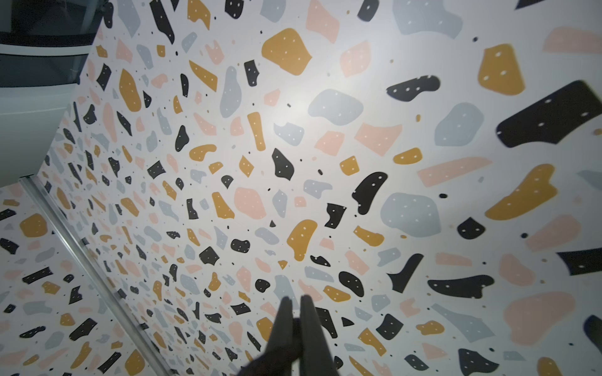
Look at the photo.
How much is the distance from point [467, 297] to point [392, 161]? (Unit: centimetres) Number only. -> 16.9
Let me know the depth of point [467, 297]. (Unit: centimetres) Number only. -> 23.9
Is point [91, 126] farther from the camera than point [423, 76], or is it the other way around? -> point [91, 126]
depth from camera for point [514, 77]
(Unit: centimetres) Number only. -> 16.9
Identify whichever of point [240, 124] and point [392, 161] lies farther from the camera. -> point [240, 124]
